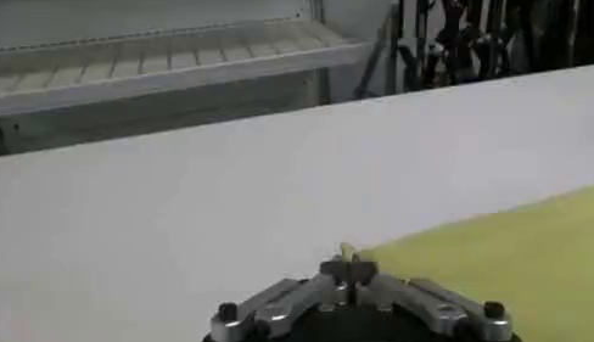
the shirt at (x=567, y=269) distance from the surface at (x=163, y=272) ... 23.2 cm.
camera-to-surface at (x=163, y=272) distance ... 24.4 cm.
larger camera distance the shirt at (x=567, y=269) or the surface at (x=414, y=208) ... The surface at (x=414, y=208).
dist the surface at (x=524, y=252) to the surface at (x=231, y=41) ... 91.6 cm.
